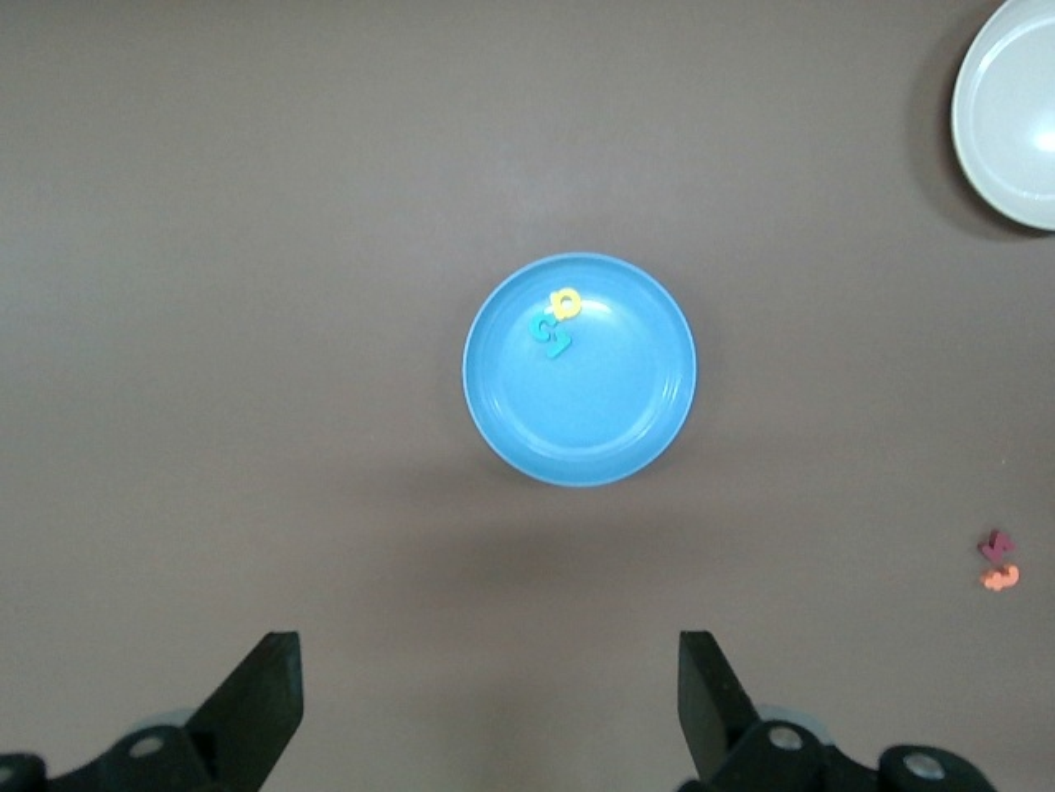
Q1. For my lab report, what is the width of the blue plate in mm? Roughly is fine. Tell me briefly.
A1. Roughly 195 mm.

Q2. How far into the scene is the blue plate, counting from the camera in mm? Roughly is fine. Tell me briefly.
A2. Maybe 558 mm.

